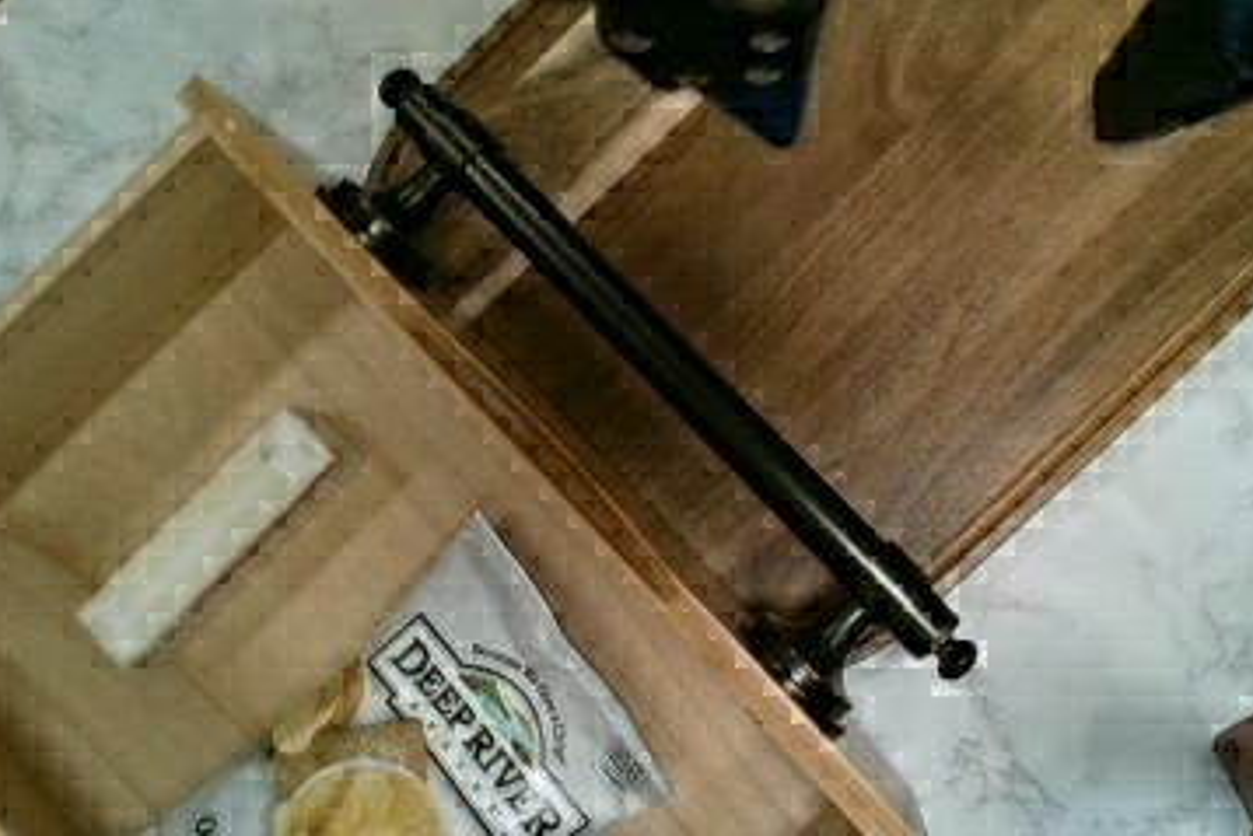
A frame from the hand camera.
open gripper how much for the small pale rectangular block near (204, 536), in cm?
2.9 cm
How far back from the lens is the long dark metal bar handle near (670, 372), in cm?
38.4 cm
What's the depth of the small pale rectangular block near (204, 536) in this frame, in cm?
41.7 cm
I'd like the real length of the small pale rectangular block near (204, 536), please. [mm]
118 mm
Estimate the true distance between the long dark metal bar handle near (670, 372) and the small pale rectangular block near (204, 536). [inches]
7.6 in
